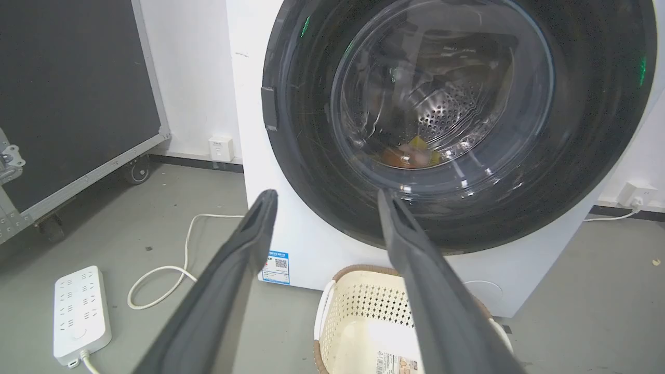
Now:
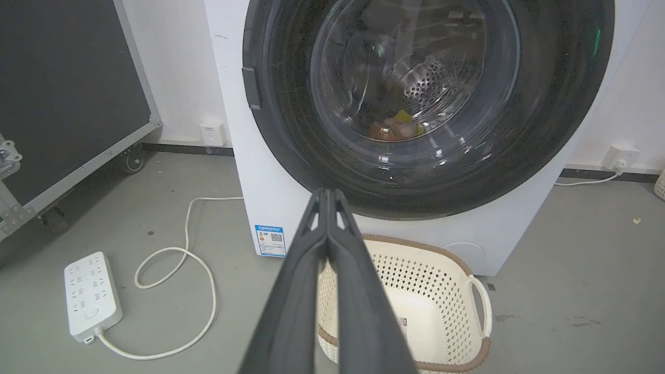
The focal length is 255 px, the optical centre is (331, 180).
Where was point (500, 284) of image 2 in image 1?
[516, 327]
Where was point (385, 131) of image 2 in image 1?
[406, 159]
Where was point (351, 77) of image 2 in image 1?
[371, 102]
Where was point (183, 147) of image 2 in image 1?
[190, 161]
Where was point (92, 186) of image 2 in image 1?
[94, 195]
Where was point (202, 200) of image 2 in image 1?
[205, 216]
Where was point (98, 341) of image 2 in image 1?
[82, 365]
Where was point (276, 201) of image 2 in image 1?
[283, 225]
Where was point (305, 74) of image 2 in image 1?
[324, 97]
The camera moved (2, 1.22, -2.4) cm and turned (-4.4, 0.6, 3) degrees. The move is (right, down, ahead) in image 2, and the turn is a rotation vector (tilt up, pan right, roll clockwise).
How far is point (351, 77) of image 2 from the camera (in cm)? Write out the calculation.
In image 1: (371, 102)
Lens distortion: small
Corrected for the turn = (371, 102) rotated by (4.4, -0.6, -3) degrees = (365, 78)
Parallax in x = 365 - 351 = 14 px
Pixels from centre = 365 - 331 = 34 px
Depth = (focal length * move right - pixels from centre * move ahead) / parallax = (255 * 2 - 34 * (-2.4)) / 14 = (510 - (-81.6)) / 14 = 591.6 / 14 = 42.3 cm
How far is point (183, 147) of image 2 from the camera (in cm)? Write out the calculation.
In image 1: (190, 161)
Lens distortion: small
Corrected for the turn = (190, 161) rotated by (4.4, -0.6, -3) degrees = (184, 149)
Parallax in y = 149 - 147 = 2 px, too small to triangulate
Depth by eye ≈ 115.8 cm
